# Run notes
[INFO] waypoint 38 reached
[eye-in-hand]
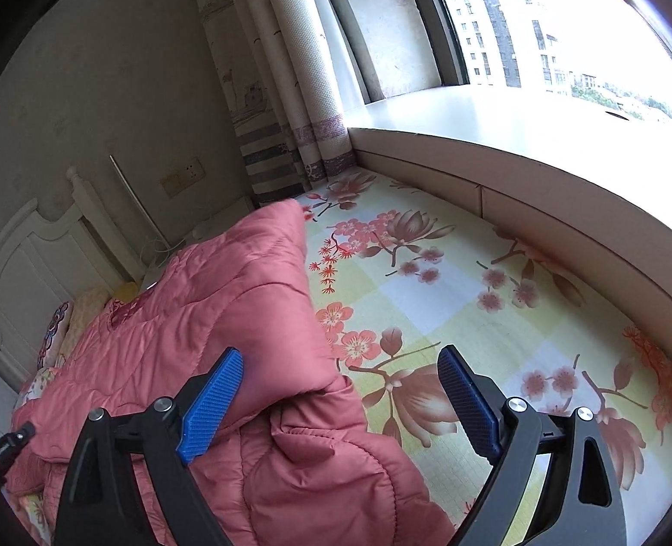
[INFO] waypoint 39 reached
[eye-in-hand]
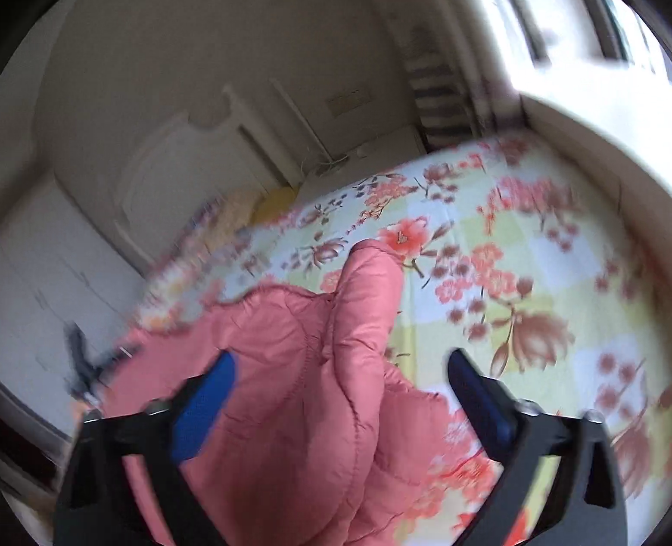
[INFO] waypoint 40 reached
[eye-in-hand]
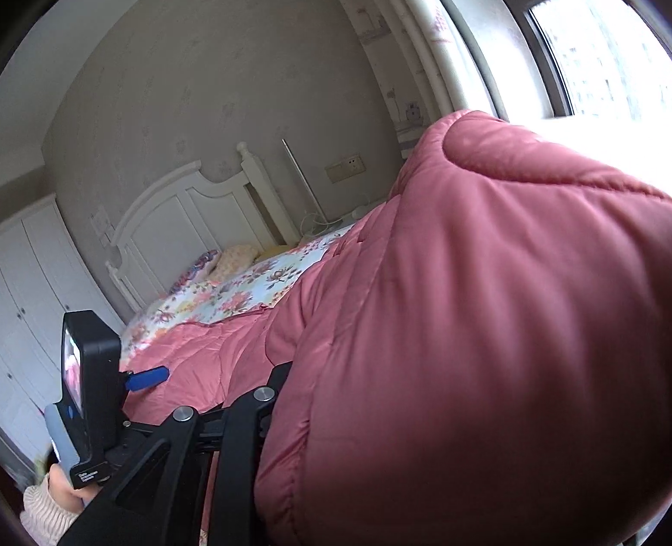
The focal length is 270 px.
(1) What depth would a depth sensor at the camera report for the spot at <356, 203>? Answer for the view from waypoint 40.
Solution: 126.3 cm.
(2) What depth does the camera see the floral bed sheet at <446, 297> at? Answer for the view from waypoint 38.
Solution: 17.0 cm.
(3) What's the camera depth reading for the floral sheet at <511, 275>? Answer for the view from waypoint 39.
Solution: 18.4 cm.
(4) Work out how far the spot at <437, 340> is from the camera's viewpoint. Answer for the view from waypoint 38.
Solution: 14.9 cm.
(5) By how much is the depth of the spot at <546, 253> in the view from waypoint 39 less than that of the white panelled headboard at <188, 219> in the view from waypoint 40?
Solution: 115.1 cm.
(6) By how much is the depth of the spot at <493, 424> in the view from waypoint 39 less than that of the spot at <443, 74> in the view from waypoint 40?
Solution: 34.3 cm.
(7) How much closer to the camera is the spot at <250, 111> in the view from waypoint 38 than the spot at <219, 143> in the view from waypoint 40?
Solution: 55.5 cm.
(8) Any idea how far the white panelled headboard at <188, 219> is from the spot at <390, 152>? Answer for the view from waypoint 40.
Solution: 113.9 cm.
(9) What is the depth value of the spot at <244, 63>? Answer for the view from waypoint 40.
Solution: 93.9 cm.
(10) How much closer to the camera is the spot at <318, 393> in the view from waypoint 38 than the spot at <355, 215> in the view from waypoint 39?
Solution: 26.1 cm.
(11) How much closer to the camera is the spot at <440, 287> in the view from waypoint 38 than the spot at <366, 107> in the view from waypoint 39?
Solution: 73.8 cm.
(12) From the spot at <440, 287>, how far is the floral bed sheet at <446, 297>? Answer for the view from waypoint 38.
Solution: 1.0 cm.
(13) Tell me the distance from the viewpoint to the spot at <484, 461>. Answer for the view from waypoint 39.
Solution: 11.1 cm.
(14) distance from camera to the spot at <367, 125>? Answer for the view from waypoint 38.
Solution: 32.1 cm.
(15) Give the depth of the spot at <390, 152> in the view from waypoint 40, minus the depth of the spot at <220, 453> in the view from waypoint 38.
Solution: 102.7 cm.
